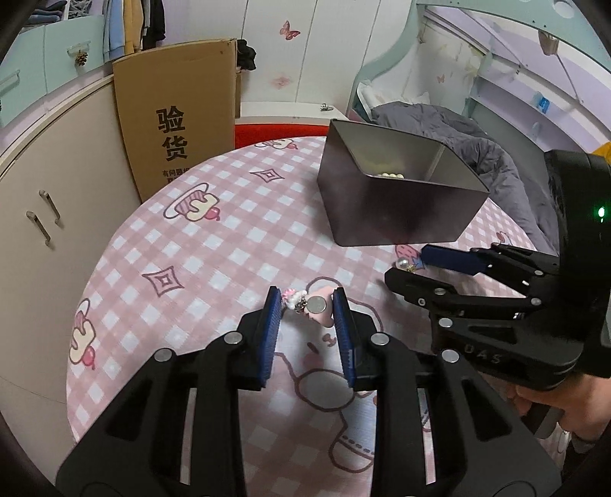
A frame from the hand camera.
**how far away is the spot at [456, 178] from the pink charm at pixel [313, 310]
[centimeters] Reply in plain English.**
Somewhere around 20.6 centimetres.

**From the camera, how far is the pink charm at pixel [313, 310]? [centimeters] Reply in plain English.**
Approximately 12.1 centimetres.

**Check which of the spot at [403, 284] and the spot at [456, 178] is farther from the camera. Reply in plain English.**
The spot at [456, 178] is further.

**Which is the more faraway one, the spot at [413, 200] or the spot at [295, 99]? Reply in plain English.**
The spot at [295, 99] is the more distant one.

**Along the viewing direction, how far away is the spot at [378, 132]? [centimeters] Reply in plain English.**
Its depth is about 20.8 centimetres.

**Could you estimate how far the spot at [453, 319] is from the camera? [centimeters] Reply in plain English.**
About 9.3 centimetres from the camera.

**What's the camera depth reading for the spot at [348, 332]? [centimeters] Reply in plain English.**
Around 8.4 centimetres.

